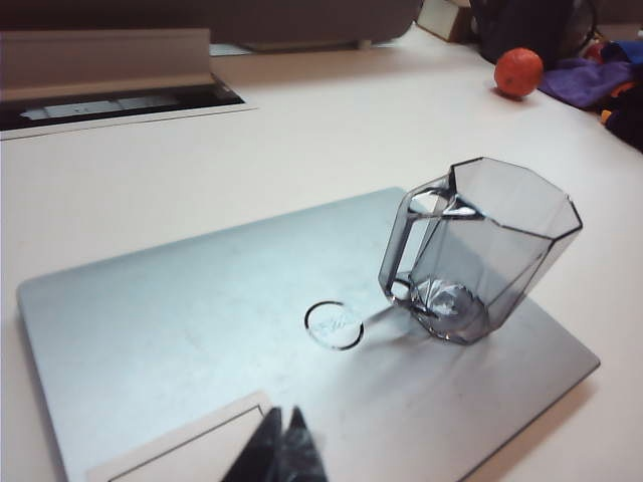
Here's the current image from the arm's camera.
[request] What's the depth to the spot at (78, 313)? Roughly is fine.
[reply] Approximately 266 millimetres
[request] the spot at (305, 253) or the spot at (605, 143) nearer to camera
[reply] The spot at (305, 253)
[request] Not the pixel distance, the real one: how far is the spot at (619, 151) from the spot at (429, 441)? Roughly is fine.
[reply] Approximately 639 millimetres
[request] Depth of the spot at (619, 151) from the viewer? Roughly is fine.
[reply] Approximately 698 millimetres
